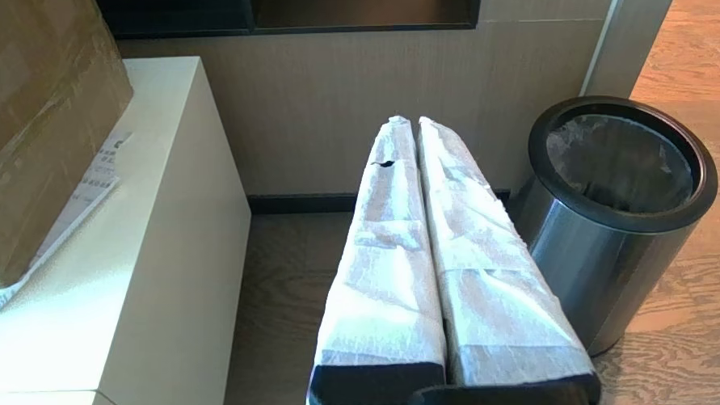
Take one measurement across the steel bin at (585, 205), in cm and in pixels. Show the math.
True span ≈ 19.3 cm
Edges: (530, 167), (670, 263)
Span in the image = sqrt((670 - 530)^2 + (263 - 167)^2) = 170 px
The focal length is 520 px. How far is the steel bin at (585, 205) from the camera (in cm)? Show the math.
Distance = focal length * true span / span in the image = 520 * 19.3 / 170 = 59.0 cm
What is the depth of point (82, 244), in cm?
41.5
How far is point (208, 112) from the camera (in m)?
0.61
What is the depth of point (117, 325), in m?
0.37
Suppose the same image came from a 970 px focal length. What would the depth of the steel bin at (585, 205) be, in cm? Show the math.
Distance = focal length * true span / span in the image = 970 * 19.3 / 170 = 110.1 cm
